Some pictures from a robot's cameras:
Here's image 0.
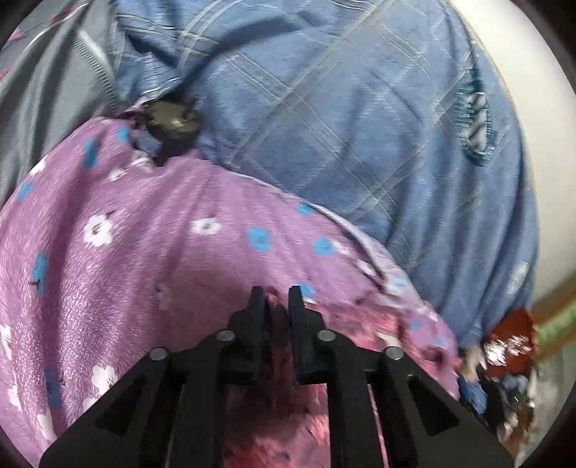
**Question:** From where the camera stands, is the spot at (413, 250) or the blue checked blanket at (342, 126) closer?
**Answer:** the blue checked blanket at (342, 126)

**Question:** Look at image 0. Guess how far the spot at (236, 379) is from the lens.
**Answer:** 64 millimeters

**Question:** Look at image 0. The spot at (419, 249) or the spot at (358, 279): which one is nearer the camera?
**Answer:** the spot at (358, 279)

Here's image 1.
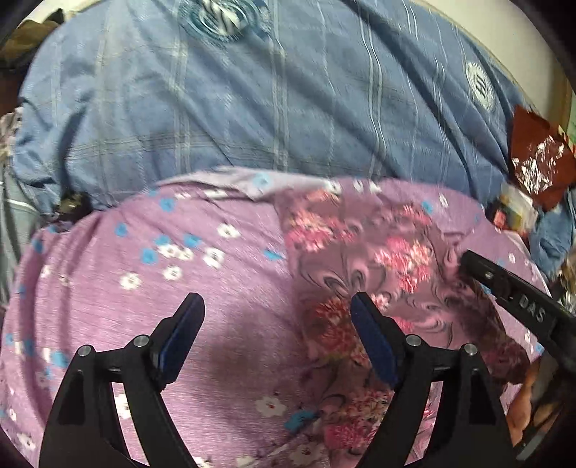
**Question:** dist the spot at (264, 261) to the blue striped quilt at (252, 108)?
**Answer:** 190 millimeters

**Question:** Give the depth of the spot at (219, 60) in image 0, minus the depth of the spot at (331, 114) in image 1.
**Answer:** -91 millimeters

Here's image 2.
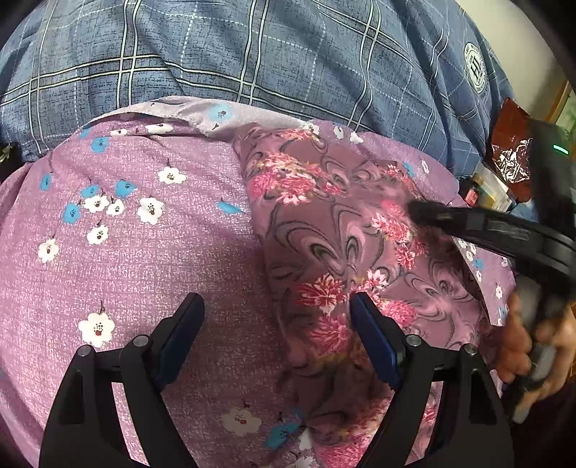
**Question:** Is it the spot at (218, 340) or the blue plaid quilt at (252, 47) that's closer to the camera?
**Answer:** the spot at (218, 340)

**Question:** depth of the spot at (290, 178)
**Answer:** 143 millimeters

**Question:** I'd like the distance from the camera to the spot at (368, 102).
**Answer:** 232 millimeters

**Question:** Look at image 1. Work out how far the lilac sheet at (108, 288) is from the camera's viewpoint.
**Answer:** 173 millimeters

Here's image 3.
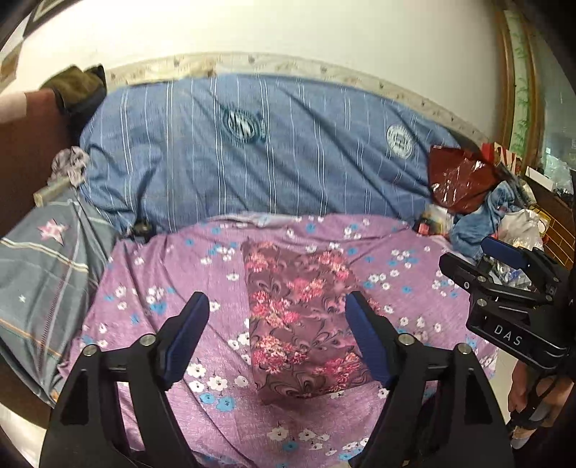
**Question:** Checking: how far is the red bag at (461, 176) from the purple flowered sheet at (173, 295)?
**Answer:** 937 millimeters

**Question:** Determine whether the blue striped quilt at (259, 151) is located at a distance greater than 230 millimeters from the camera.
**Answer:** yes

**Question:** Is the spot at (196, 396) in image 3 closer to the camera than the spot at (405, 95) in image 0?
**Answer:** no

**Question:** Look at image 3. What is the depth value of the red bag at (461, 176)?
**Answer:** 577 millimeters

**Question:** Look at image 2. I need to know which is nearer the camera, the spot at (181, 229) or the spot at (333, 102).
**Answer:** the spot at (181, 229)

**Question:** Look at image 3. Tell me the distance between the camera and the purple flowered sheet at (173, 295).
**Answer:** 346 millimeters

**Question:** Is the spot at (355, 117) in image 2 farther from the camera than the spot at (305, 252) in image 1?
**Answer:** yes

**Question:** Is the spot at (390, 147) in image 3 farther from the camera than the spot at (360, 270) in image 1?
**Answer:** yes

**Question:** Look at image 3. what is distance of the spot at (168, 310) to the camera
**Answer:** 323 millimeters

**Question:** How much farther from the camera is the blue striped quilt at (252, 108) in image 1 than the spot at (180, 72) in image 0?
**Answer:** 75 millimeters

